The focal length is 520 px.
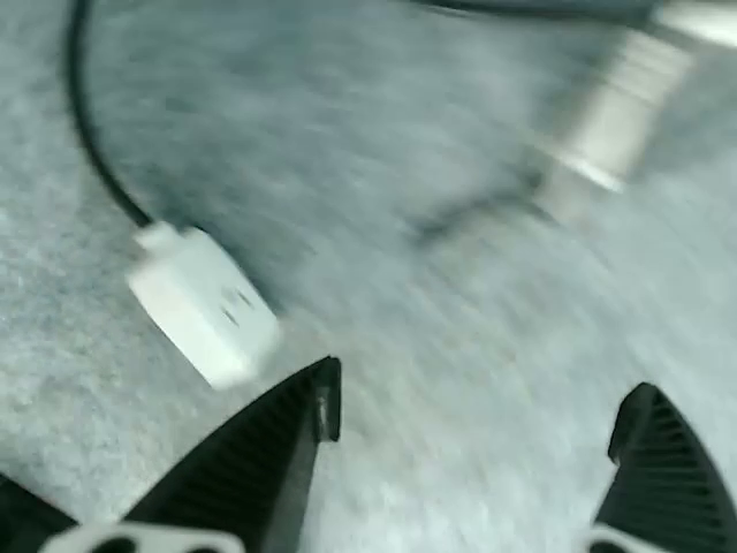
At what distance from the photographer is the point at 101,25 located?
139mm

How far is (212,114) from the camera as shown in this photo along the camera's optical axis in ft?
0.500

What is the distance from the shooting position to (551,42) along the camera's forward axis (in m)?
0.143

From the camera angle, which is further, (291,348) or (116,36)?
(291,348)

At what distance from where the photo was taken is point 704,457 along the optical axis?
9.1 cm

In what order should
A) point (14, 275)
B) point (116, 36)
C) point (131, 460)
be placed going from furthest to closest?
point (131, 460) > point (14, 275) > point (116, 36)

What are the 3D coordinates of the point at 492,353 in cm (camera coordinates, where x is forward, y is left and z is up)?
(19.4, -4.2, -2.8)

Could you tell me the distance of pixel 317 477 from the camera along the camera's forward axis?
0.230 m

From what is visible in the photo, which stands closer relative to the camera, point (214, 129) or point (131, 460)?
point (214, 129)

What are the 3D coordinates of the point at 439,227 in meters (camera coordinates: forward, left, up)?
(0.171, -0.019, 0.016)

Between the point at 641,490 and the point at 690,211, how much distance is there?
0.116 metres

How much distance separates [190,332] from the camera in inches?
6.69

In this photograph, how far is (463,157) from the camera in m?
0.159

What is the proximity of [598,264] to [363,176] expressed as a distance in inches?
3.37

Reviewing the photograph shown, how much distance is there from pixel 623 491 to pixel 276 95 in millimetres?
128

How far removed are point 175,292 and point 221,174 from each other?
3.9 centimetres

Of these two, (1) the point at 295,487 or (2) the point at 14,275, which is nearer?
(1) the point at 295,487

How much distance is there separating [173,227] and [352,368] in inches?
3.24

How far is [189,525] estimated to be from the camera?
3.03 inches

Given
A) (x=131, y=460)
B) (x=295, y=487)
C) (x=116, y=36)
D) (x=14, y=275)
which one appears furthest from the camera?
(x=131, y=460)

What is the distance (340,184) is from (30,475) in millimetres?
199

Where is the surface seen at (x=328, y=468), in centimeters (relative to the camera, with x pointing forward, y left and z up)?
(22.7, 2.3, -8.3)

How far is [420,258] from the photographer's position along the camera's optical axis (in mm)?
176
